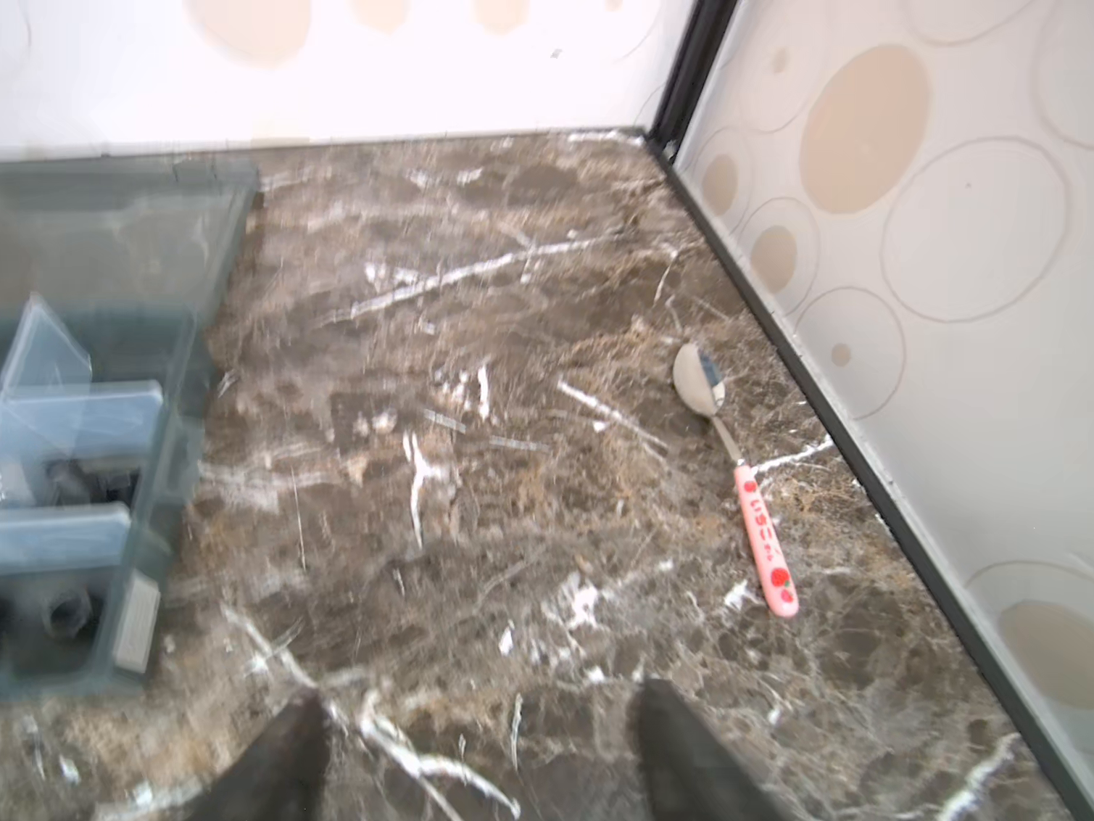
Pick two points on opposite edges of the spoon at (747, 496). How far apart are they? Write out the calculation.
Physical span ≈ 17.5 cm
Opposite edges: (683, 346), (796, 611)
Apparent span = √((796 - 683)² + (611 - 346)²) = 288 px
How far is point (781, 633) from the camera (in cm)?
27.1
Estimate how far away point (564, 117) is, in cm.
54.4
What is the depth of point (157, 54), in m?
0.435
